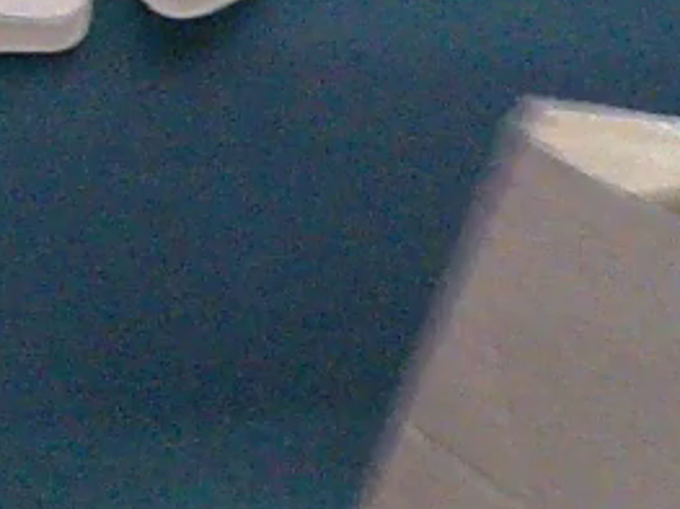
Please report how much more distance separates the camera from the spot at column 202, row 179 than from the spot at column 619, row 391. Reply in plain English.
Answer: 0.153 meters more distance.
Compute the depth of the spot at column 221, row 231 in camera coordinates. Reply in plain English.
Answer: About 0.278 meters.
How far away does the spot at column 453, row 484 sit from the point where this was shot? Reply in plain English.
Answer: I'd say 0.147 meters.
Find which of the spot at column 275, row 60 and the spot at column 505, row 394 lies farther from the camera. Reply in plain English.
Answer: The spot at column 275, row 60 sits farther back.
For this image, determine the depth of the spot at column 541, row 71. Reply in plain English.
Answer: Around 0.329 meters.
